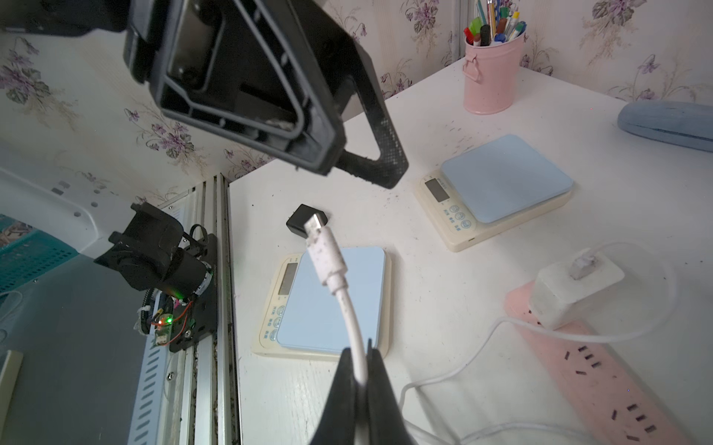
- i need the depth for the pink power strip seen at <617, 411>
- Close to 19.1 cm.
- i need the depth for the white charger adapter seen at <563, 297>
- Close to 19.8 cm.
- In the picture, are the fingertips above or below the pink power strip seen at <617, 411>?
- The fingertips appear above the pink power strip seen at <617, 411> in the picture.
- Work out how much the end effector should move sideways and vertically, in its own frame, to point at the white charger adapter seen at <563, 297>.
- To center the white charger adapter seen at <563, 297> on the tool axis, the gripper moves 16.0 cm to the right and 5.1 cm down.
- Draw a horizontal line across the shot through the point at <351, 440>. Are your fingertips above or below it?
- The fingertips appear above the point at <351, 440> in the shot.
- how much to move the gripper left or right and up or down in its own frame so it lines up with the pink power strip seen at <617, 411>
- To center the pink power strip seen at <617, 411> on the tool axis, the gripper moves 19.7 cm to the right and 12.0 cm down.
